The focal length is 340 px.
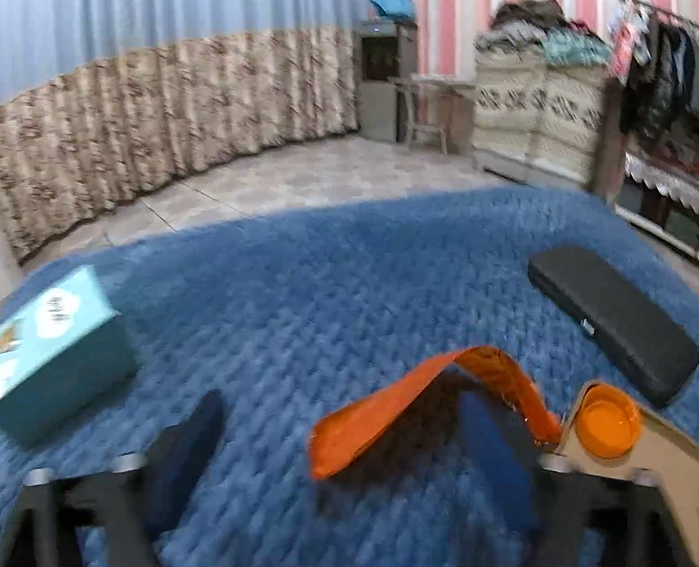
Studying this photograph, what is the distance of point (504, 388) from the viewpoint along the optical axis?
4.97 inches

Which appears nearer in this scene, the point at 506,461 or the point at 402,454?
the point at 506,461

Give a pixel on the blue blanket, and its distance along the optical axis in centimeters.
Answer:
(284,311), 21.5 centimeters

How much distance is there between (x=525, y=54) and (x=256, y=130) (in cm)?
186.5

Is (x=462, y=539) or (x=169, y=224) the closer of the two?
(x=462, y=539)

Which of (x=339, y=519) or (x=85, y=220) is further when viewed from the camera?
(x=85, y=220)

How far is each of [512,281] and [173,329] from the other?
239 mm

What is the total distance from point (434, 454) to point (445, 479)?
13 millimetres

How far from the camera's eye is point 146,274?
0.25 m

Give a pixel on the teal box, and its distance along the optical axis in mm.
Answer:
(53,351), 130 mm

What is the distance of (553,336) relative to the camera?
0.19 m

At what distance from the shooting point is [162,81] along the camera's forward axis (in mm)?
1619

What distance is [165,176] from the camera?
1915 millimetres

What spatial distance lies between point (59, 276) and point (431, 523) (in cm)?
37.8

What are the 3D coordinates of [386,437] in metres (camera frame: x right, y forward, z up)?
(0.017, 0.149, -0.071)

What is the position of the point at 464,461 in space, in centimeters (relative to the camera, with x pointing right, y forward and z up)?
(5.3, 13.6, -8.0)

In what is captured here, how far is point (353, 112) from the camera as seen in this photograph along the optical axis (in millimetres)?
2705

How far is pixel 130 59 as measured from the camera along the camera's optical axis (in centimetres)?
137.3

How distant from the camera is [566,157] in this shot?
1.56 meters

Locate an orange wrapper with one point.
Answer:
(398, 399)
